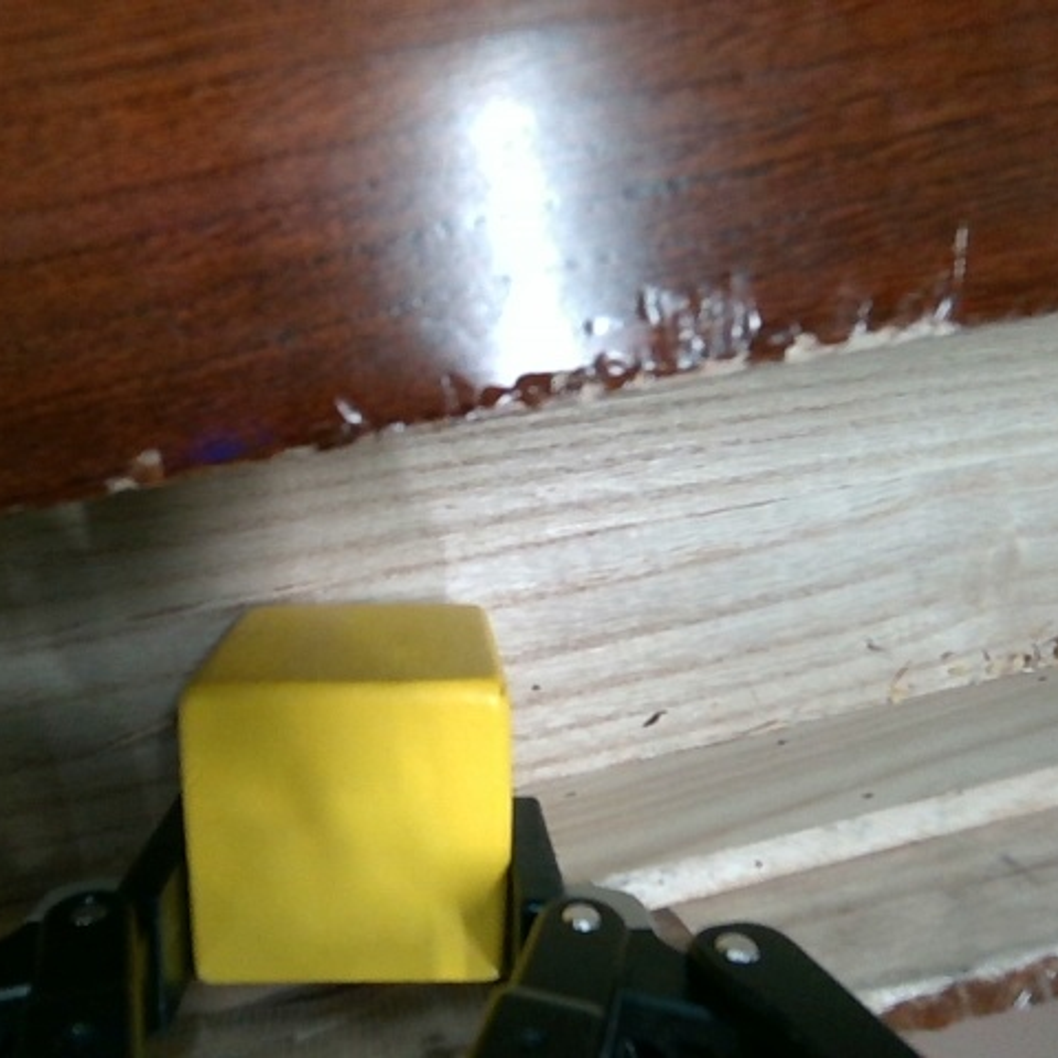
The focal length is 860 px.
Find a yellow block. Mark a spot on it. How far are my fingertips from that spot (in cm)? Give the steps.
Where the fingertips would meet: at (363, 843), depth ~ 16.4 cm
Yellow block: at (342, 728), depth ~ 13.1 cm
Forward = object depth - fingertip depth = 13.1 - 16.4 = -3.3 cm
Right of the fingertips ~ -0.1 cm
Down from the fingertips ~ -3.0 cm
Straight-line distance = sqrt(forward**2 + right**2 + down**2) = sqrt((-3.3)**2 + (-0.1)**2 + (-3.0)**2) = 4.5 cm
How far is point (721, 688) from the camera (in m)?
0.20
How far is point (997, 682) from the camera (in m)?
0.21
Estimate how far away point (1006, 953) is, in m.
0.14
